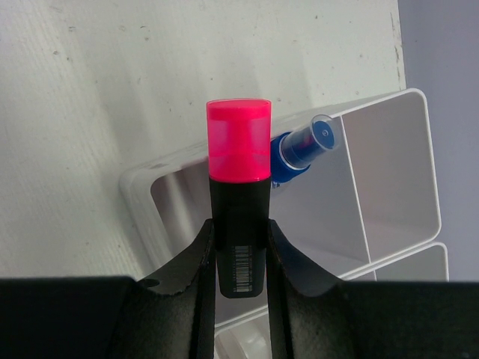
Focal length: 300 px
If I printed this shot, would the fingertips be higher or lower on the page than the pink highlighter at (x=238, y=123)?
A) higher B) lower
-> B) lower
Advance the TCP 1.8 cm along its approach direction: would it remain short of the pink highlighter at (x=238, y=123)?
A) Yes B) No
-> B) No
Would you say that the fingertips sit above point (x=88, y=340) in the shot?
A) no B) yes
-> B) yes
